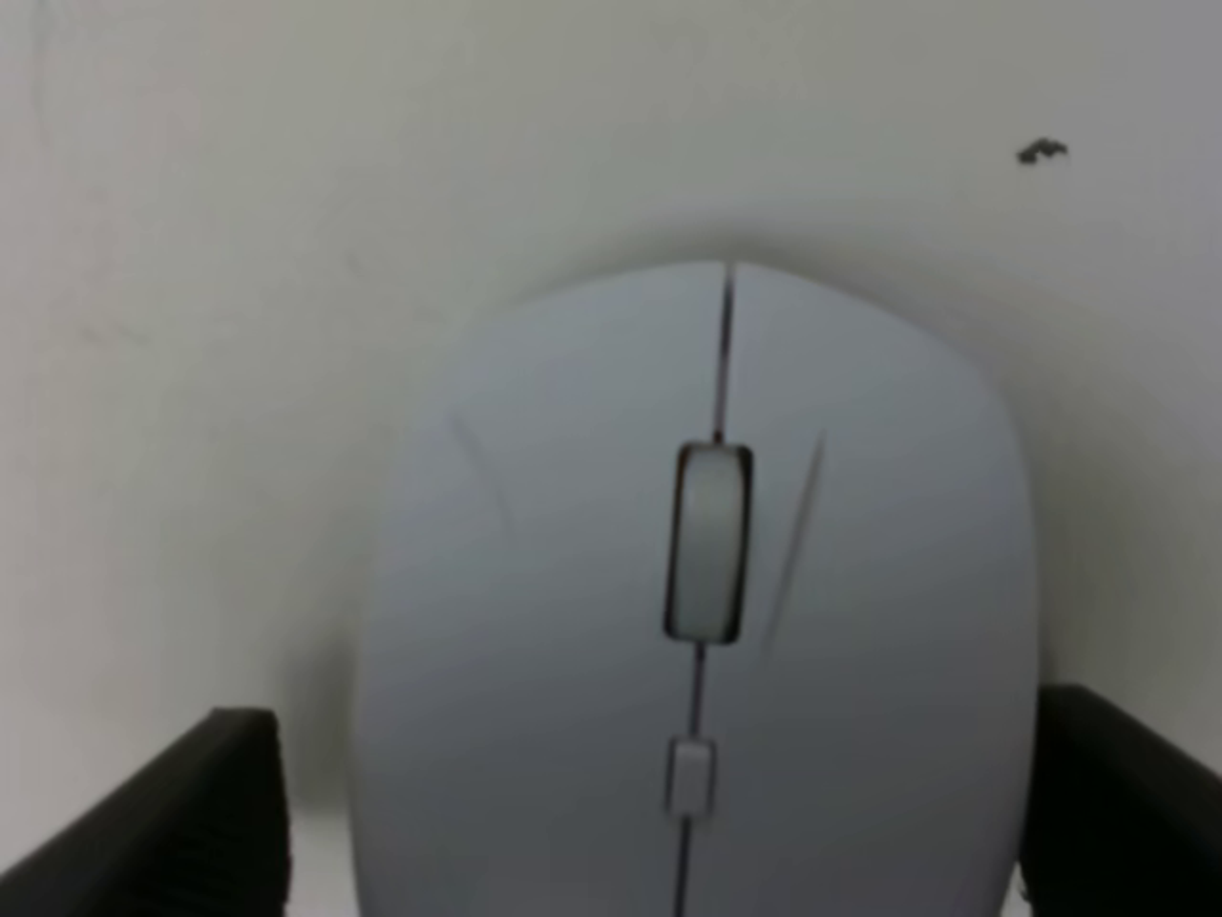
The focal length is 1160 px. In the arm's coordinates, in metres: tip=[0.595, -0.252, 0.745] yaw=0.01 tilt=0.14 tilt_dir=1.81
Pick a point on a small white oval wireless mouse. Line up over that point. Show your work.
Small white oval wireless mouse: at (697, 612)
Spot straight below the gripper: (639, 750)
Error right in the image: about 0.004 m
Error up in the image: about 0.022 m
Image right, in the arm's axes = (cos(yaw), sin(yaw)) = (cos(0.01), sin(0.01)) = (1.000, 0.010)
Image up, in the arm's axes = (-sin(yaw), cos(yaw)) = (-0.010, 1.000)
Move = error right * image right + error up * image up = 0.004 * (1.000, 0.010) + 0.022 * (-0.010, 1.000) = (0.004, 0.022) m
Goal = tip + move = (0.595, -0.252) + (0.004, 0.022) = (0.599, -0.230) m
Distance to move = sqrt(0.004^2 + 0.022^2) = 0.022 m
Lined up to begin with (within 0.02 m)? 0.022 >= 0.02, so no
